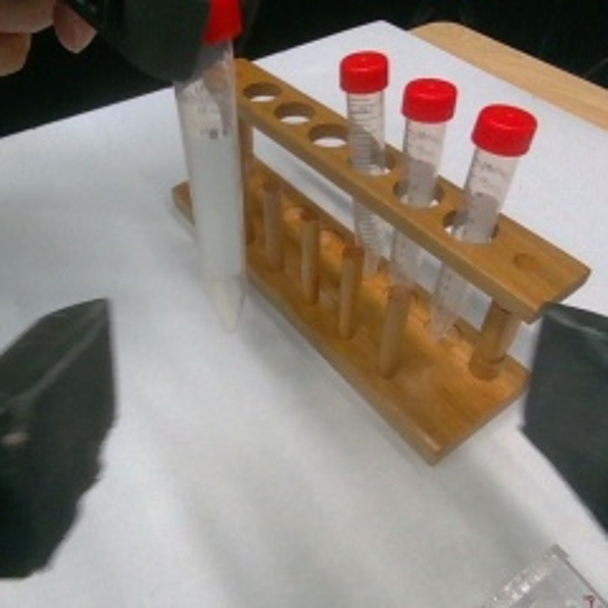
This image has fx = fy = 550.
Between the wide red screw cap at x=429, y=107 and the wooden rack, the object deeper in the scene is the wooden rack.
To grasp the wide red screw cap at x=429, y=107, the gripper must open about 2 cm.
